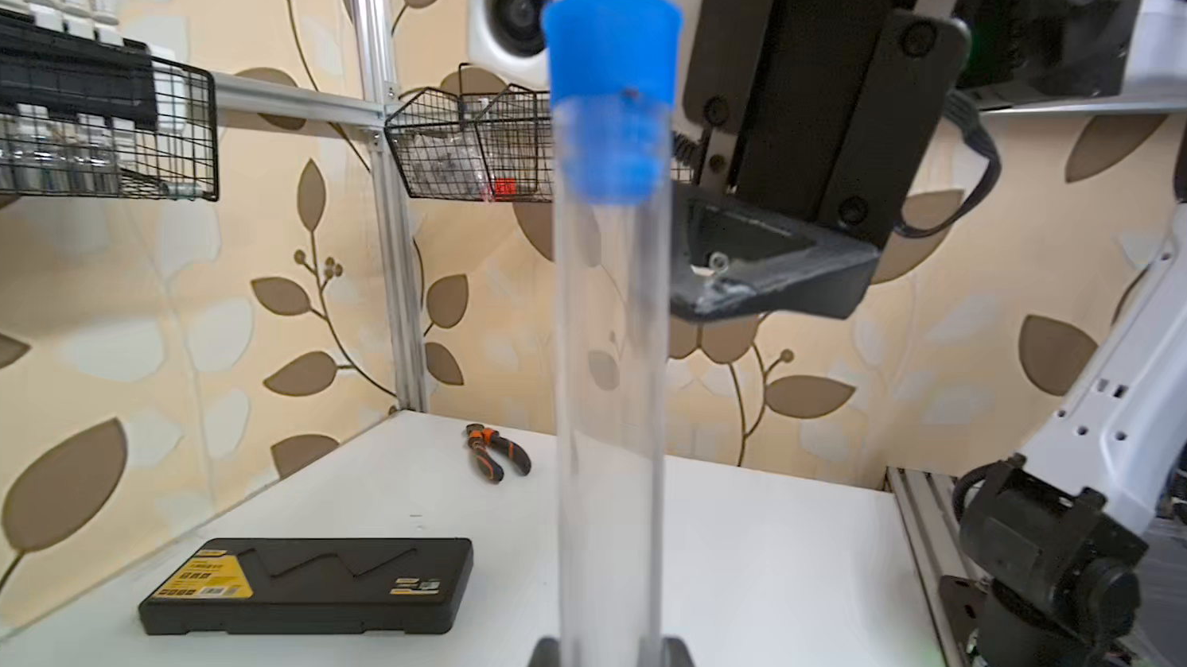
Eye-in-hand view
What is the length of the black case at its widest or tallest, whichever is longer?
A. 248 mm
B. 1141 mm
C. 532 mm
A

